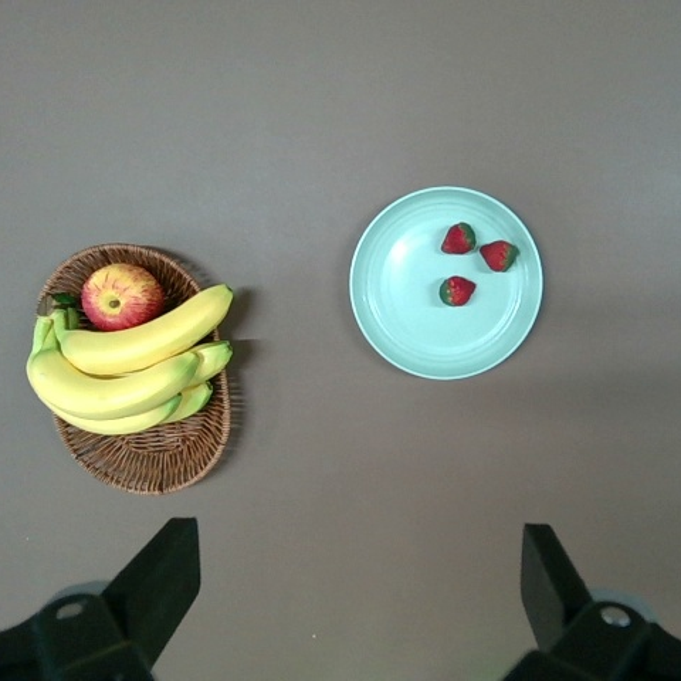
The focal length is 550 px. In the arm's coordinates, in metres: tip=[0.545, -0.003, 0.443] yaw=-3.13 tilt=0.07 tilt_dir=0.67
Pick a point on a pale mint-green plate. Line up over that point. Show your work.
Pale mint-green plate: at (430, 339)
Going straight down, the gripper lands at: (408, 351)
Offset right in the picture ≈ 0.024 m
Offset up in the picture ≈ 0.012 m
Picture right, in the arm's axes = (cos(yaw), sin(yaw)) = (cos(-3.13), sin(-3.13)) = (-1.000, -0.012)
Picture up, in the arm's axes = (-sin(yaw), cos(yaw)) = (0.012, -1.000)
Move = offset right · picture right + offset up · picture up = 0.024 · (-1.000, -0.012) + 0.012 · (0.012, -1.000) = (-0.024, -0.012) m
Goal = tip + move = (0.545, -0.003) + (-0.024, -0.012) = (0.521, -0.015) m
Length of the move = √((-0.024)² + (-0.012)²) = 0.027 m
Lined up before moving (within 0.02 m)? 0.027 ≥ 0.02, so no
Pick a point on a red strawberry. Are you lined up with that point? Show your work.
Red strawberry: at (456, 290)
Going straight down, the gripper lands at: (408, 351)
Offset right in the picture ≈ 0.051 m
Offset up in the picture ≈ 0.066 m
Picture right, in the arm's axes = (cos(yaw), sin(yaw)) = (cos(-3.13), sin(-3.13)) = (-1.000, -0.012)
Picture up, in the arm's axes = (-sin(yaw), cos(yaw)) = (0.012, -1.000)
Move = offset right · picture right + offset up · picture up = 0.051 · (-1.000, -0.012) + 0.066 · (0.012, -1.000) = (-0.050, -0.067) m
Goal = tip + move = (0.545, -0.003) + (-0.050, -0.067) = (0.495, -0.070) m
Length of the move = √((-0.050)² + (-0.067)²) = 0.084 m
Lined up (within 0.02 m)? 0.084 ≥ 0.02, so no
